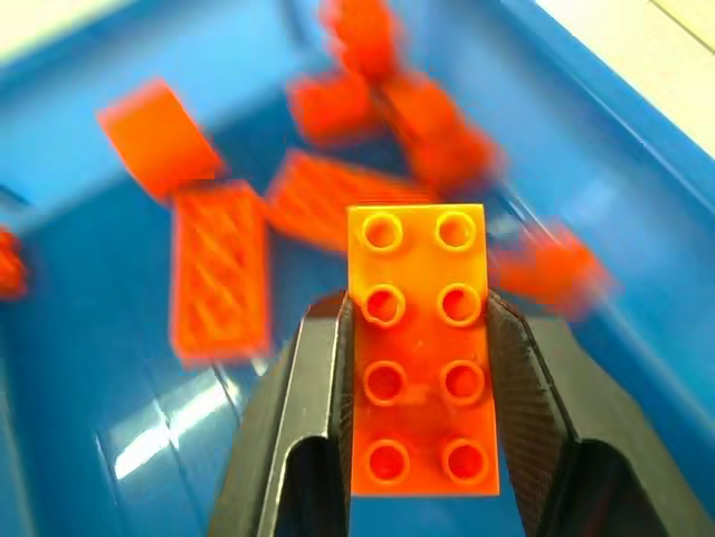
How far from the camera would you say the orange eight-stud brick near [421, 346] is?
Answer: The orange eight-stud brick near [421, 346] sits about 9.2 centimeters away.
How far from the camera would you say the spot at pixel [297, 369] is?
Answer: The spot at pixel [297, 369] sits about 6.7 centimeters away.
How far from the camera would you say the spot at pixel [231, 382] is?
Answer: The spot at pixel [231, 382] sits about 15.3 centimeters away.
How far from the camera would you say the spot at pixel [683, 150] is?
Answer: The spot at pixel [683, 150] sits about 11.1 centimeters away.
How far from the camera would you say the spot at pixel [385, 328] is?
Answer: The spot at pixel [385, 328] sits about 9.3 centimeters away.
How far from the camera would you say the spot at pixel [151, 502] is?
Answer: The spot at pixel [151, 502] sits about 14.4 centimeters away.
